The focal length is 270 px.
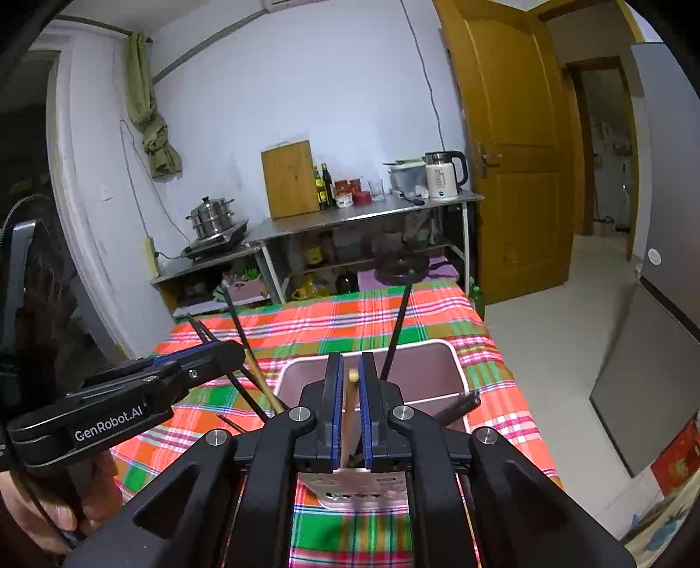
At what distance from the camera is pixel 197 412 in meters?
0.35

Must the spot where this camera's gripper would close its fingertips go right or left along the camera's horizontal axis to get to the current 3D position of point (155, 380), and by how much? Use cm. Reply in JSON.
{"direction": "left", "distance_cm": 7.9}

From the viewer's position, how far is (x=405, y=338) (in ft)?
1.38

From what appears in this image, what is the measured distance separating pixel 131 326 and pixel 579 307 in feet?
8.78

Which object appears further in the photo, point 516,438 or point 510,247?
point 510,247

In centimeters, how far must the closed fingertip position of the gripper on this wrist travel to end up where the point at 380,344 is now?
30.3

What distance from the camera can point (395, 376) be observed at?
0.761 feet

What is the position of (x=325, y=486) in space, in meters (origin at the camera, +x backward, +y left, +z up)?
(-0.184, 0.018, -0.163)

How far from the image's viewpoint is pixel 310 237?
60.73 inches

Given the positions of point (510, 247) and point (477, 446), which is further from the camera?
point (510, 247)

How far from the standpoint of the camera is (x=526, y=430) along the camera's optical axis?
8.87 inches

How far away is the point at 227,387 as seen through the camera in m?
0.40

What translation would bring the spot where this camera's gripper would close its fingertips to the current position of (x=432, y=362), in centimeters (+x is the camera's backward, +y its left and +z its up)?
(-9.3, -7.3, -2.4)

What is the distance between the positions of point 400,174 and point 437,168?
29.3cm

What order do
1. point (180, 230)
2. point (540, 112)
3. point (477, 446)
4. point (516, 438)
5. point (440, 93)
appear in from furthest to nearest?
point (180, 230)
point (440, 93)
point (540, 112)
point (516, 438)
point (477, 446)

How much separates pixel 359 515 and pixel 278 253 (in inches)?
53.75

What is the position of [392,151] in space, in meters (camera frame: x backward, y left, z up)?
(-1.429, -0.266, 0.841)

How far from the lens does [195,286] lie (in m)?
1.42

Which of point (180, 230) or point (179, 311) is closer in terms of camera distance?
point (179, 311)

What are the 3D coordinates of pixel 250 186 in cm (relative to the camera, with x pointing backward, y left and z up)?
(-150.5, 59.8, 66.1)

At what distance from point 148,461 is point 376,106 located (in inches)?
69.61

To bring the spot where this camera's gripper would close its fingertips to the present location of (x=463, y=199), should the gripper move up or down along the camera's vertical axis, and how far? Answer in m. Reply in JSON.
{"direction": "up", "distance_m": 0.470}

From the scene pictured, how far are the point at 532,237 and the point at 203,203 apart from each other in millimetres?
1911

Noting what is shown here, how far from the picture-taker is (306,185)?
4.778ft

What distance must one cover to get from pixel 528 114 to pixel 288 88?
1.39 metres

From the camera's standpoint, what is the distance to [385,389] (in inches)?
3.71

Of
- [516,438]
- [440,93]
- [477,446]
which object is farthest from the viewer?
[440,93]
